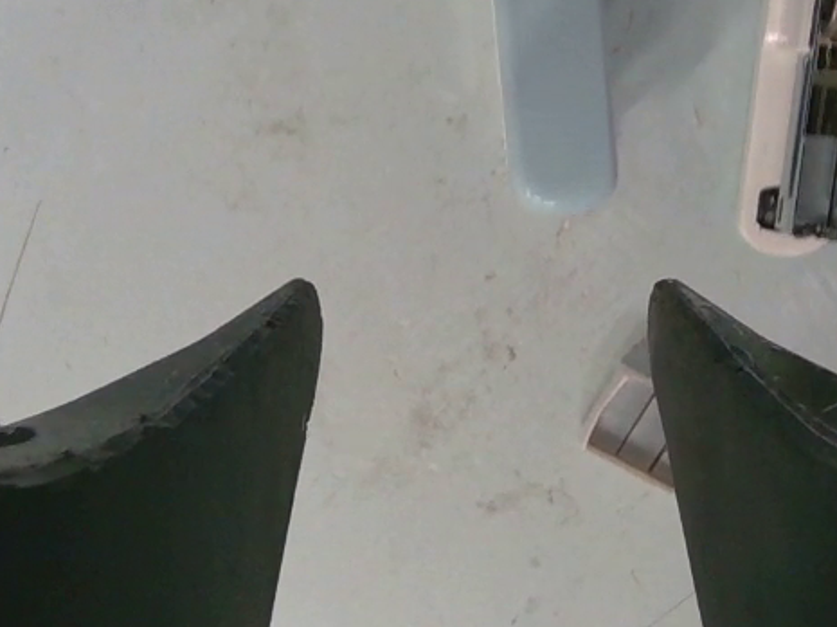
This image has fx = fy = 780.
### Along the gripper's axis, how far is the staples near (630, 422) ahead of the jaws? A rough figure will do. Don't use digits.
Twenty-six millimetres.

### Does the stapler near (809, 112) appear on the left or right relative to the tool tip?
Right.

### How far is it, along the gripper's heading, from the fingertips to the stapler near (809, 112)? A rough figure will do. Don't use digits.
Seventy-eight millimetres.

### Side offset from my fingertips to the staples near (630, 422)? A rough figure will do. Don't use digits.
Forty-nine millimetres to the right.

